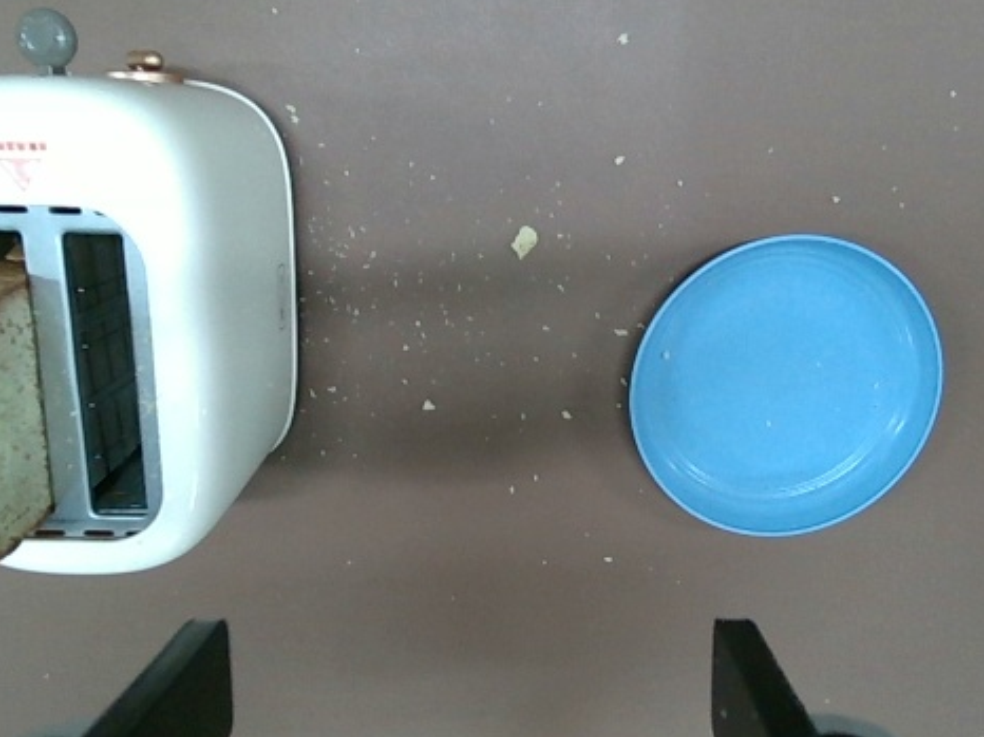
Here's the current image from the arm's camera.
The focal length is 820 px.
fingers to the toaster how far
(in millimeters)
~286mm.
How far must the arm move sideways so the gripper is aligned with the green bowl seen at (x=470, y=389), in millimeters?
Green bowl not found.
